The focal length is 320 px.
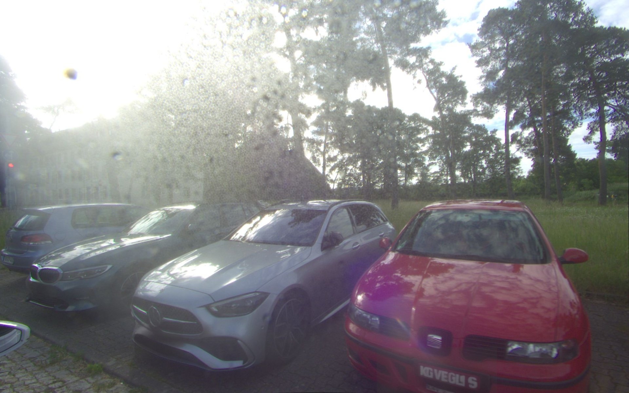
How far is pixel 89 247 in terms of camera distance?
4.58m

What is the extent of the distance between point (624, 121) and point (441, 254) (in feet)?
151

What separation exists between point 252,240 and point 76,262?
2306 mm

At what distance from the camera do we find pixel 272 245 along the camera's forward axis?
12.4ft

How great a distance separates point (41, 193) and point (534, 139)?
3758 inches

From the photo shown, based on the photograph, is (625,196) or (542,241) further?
(625,196)

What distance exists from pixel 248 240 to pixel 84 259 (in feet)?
7.02

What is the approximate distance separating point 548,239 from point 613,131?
46022 mm

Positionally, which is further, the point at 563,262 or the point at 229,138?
the point at 229,138

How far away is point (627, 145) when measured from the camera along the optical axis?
35066 millimetres

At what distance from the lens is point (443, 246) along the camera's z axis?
420 centimetres

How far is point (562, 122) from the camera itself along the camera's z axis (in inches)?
1547

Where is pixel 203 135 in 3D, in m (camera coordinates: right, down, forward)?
(-3.41, -1.98, 9.87)

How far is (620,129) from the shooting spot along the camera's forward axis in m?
35.8

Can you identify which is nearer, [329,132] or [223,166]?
[329,132]

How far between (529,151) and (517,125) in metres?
4.91

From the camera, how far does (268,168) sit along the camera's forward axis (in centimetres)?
1089

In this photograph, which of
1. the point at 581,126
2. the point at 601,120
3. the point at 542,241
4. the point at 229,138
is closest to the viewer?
the point at 542,241

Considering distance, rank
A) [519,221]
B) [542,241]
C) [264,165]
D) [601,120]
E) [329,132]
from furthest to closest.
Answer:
[601,120], [329,132], [264,165], [519,221], [542,241]

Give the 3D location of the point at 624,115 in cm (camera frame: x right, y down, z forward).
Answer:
(3323, -903, 3454)

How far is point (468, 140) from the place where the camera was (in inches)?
2009

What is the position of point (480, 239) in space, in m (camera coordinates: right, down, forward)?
(2.37, 0.51, 4.61)

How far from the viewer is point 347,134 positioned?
13.3m
